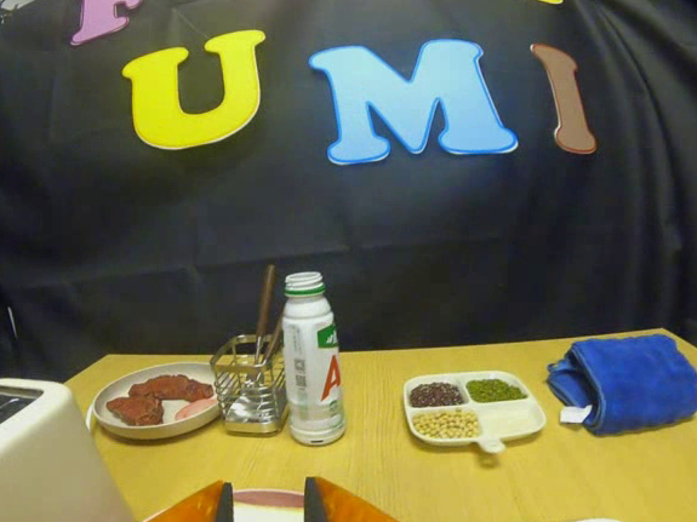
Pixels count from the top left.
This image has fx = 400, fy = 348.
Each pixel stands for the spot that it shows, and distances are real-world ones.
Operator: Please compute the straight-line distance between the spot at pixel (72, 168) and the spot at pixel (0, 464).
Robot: It comes to 0.832 m.
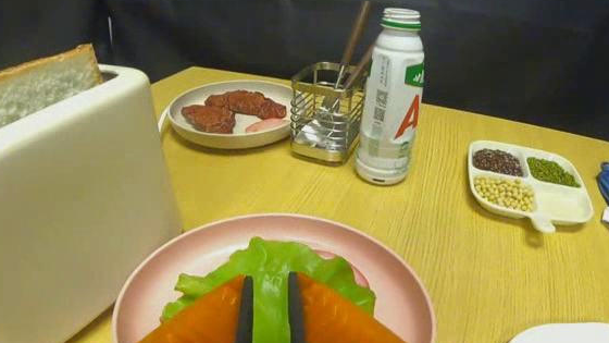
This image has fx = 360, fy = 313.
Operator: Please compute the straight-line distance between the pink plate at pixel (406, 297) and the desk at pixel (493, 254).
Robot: It comes to 0.122 m.
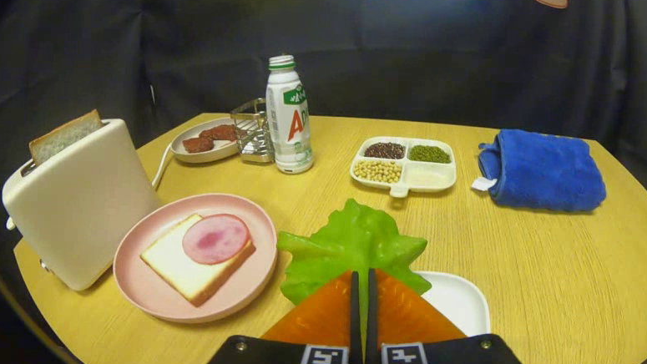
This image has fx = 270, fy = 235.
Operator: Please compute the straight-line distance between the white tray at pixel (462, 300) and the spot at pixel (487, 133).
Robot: It comes to 0.478 m.
